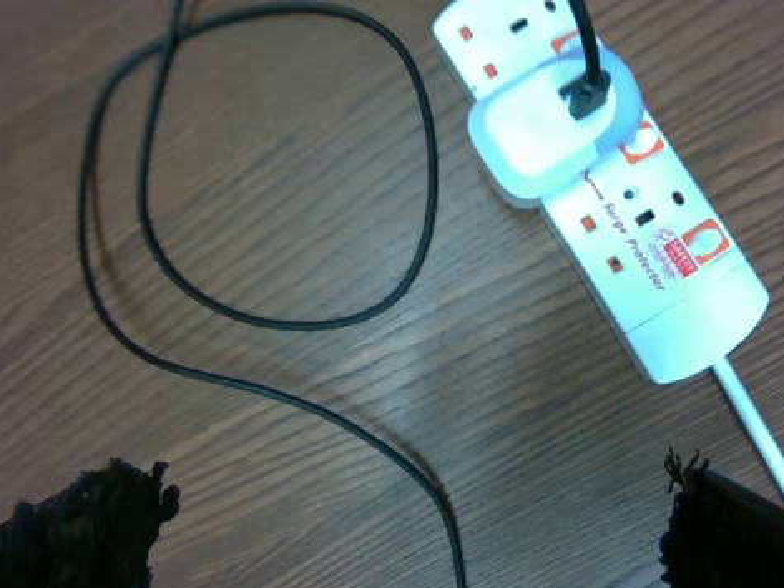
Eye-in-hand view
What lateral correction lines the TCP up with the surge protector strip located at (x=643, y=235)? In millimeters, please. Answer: Right by 101 mm.
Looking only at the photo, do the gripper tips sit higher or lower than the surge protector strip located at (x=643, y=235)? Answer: Lower.
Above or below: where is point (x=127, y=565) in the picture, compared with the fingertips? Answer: Below.
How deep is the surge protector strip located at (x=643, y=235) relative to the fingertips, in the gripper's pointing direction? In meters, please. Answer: About 0.163 m.
